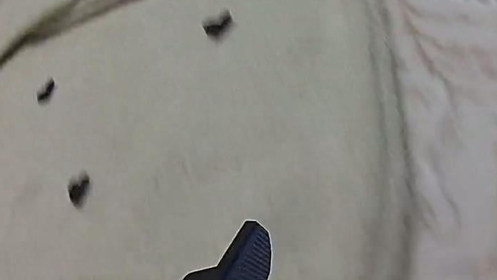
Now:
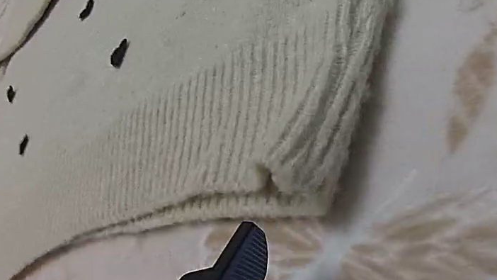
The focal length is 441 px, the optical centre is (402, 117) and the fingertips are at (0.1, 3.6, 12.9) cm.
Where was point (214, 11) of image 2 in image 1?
[192, 199]
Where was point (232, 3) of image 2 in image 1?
[213, 201]
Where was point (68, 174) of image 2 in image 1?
out of view
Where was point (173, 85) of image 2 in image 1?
[142, 276]
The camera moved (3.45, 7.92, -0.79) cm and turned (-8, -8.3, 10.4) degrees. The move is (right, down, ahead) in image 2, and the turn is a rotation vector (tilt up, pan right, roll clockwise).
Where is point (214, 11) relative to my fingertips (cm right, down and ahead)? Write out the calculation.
Same point in image 1: (192, 199)
Lens distortion: too large to triangulate
Depth ≈ 20.3 cm
Right of the camera ≈ -9.5 cm
Down from the camera ≈ -5.3 cm
Offset = (right, down, depth) − fingertips = (-9.5, -5.3, 20.3) − (0.1, 3.6, 12.9) = (-9.6, -8.9, 7.4) cm
Would the fingertips close on that exact spot? no
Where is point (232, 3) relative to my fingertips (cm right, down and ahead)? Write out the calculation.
Same point in image 1: (213, 201)
Lens distortion: too large to triangulate
Depth ≈ 20.0 cm
Right of the camera ≈ -8.4 cm
Down from the camera ≈ -5.6 cm
Offset = (right, down, depth) − fingertips = (-8.4, -5.6, 20.0) − (0.1, 3.6, 12.9) = (-8.5, -9.2, 7.1) cm
Would the fingertips close on that exact spot? no
